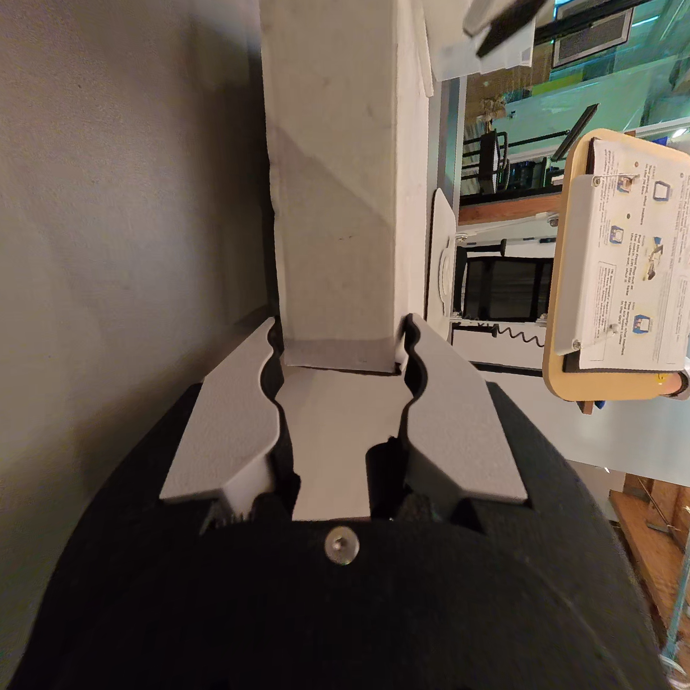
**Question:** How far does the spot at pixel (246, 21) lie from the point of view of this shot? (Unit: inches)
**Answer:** 4.9 inches

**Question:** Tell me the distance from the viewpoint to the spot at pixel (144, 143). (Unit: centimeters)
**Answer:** 9.5 centimeters

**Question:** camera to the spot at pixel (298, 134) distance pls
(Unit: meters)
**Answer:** 0.110 meters

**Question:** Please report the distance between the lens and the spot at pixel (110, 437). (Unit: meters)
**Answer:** 0.093 meters

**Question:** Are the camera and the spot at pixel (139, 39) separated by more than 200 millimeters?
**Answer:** no

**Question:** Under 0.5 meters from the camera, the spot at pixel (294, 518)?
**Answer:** yes

